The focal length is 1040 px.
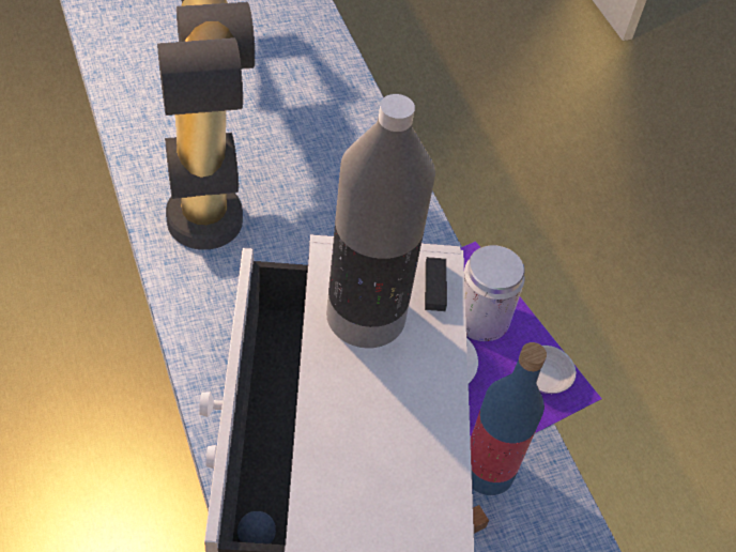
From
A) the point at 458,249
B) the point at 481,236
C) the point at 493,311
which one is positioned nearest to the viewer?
the point at 458,249

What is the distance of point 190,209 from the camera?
161.3 centimetres

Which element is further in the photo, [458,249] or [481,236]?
[481,236]

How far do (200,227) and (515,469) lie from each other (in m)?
0.622

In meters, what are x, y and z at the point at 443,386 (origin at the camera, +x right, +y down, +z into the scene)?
(0.079, 0.117, 1.090)

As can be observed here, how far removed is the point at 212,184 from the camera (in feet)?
5.092

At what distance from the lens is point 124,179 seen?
1.727 m

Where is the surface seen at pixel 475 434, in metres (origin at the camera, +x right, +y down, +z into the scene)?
(0.141, 0.209, 1.360)

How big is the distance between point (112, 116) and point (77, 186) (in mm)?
825

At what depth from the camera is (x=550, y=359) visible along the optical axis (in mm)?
1567

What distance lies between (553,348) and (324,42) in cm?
78.8

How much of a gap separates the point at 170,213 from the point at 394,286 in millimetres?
711

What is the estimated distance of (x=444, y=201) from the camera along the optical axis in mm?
2666

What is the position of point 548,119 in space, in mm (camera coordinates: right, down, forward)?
(503, -437, 2890)

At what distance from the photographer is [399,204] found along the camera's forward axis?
3.051 ft

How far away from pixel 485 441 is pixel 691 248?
58.96 inches

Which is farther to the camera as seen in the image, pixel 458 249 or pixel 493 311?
pixel 493 311

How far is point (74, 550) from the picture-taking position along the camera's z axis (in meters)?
2.020

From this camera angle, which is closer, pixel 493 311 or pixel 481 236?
pixel 493 311

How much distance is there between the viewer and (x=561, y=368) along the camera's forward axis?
156.0cm

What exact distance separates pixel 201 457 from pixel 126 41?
2.899 ft

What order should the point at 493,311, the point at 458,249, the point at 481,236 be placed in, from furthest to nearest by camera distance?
the point at 481,236, the point at 493,311, the point at 458,249

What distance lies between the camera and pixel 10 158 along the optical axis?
8.611 ft
